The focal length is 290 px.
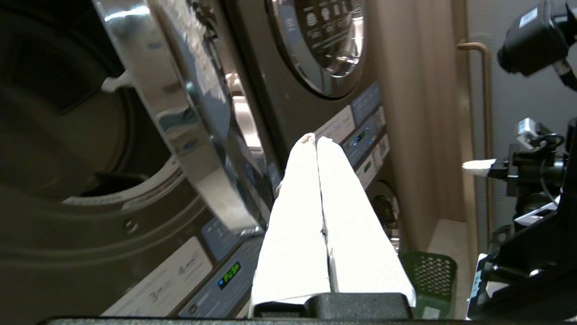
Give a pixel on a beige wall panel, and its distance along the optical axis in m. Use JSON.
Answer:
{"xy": [419, 112], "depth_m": 1.620}

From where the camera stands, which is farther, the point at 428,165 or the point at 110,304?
the point at 428,165

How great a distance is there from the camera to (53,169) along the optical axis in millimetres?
439

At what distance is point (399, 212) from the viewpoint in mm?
1516

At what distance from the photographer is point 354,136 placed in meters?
1.09

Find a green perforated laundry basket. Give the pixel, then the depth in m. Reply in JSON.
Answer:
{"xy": [430, 275], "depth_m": 1.533}

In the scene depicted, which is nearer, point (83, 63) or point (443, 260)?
point (83, 63)

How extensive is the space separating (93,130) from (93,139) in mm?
16

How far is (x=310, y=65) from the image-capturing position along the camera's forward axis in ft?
2.78

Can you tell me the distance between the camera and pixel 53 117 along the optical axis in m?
0.44

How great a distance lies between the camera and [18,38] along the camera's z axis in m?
0.41

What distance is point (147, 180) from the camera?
0.55 m

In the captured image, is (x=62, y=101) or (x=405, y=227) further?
(x=405, y=227)

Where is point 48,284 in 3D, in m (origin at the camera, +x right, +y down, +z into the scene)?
(-0.345, 0.168, 0.420)

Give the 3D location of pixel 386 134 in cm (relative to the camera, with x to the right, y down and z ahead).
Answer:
(44.3, -14.5, 135.0)

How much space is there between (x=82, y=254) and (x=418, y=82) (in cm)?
161.7

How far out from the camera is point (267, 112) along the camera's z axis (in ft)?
2.69

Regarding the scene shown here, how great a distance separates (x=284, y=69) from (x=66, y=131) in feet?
1.70

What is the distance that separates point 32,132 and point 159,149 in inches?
7.37
